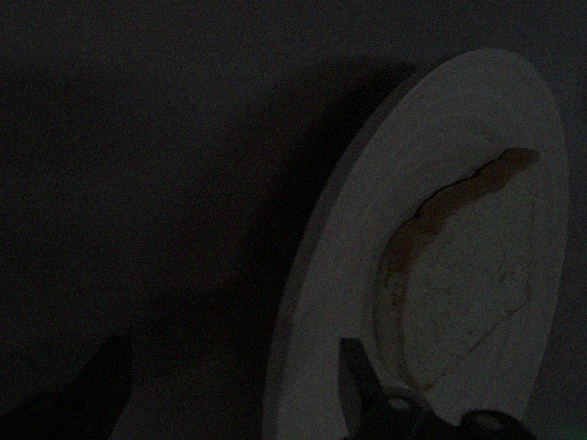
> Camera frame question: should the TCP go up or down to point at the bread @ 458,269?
up
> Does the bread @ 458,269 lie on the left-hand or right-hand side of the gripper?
right
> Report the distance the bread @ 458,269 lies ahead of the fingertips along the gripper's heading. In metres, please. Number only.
0.092
